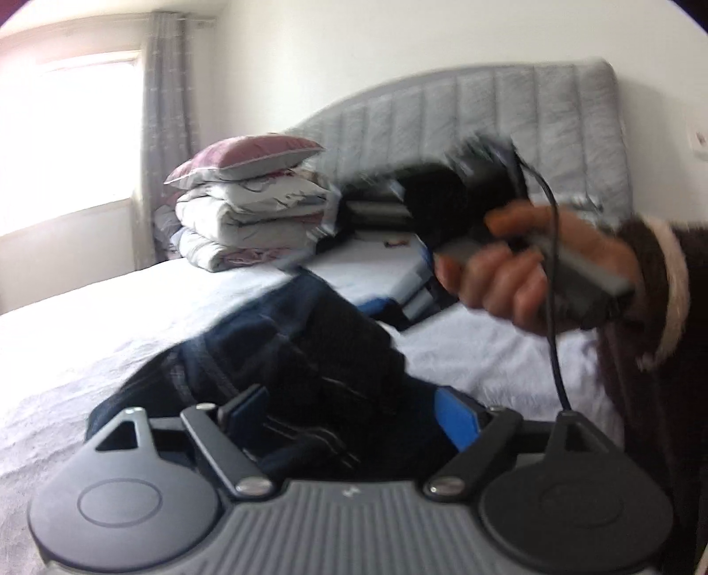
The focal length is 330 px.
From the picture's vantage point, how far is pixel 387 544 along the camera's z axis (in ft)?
0.147

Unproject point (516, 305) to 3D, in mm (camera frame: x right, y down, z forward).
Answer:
(102, -4, 187)

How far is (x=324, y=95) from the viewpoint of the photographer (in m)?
1.371

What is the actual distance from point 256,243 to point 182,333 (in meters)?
0.616

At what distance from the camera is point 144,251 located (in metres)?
2.057

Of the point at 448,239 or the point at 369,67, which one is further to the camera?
the point at 369,67

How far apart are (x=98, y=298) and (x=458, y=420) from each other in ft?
3.729

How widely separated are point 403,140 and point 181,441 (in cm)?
119.4

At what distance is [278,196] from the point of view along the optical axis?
100.5 cm

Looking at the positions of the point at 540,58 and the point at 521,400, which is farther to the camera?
the point at 540,58

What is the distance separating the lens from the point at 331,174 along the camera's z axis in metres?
1.332

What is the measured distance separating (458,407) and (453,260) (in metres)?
0.133

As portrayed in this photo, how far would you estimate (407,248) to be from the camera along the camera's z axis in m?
0.973

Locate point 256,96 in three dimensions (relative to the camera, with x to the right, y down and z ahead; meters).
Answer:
(-0.617, -1.399, 1.748)

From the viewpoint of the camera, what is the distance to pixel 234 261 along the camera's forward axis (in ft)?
3.349

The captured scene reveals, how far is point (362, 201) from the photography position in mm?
213

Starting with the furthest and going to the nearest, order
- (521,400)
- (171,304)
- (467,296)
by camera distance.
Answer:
(171,304) > (521,400) > (467,296)

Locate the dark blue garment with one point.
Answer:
[309,335]
